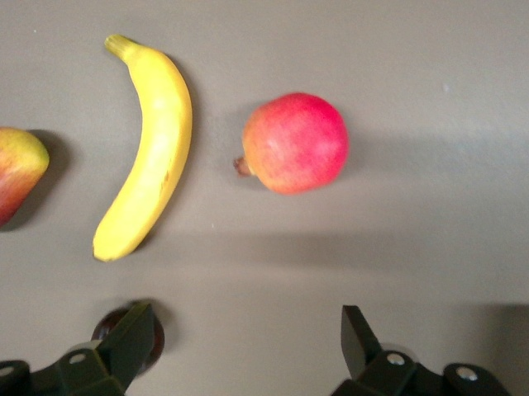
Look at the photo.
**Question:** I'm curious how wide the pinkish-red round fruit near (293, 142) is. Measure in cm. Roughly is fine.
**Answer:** Approx. 8 centimetres

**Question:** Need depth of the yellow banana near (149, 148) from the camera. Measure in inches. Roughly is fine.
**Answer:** Approx. 10 inches

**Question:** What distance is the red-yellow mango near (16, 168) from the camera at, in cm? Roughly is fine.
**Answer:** Approx. 25 centimetres

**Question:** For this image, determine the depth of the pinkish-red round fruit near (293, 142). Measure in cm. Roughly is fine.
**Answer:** Approx. 21 centimetres

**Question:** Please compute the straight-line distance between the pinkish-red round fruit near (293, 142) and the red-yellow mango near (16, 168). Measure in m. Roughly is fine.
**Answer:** Approx. 0.22 metres

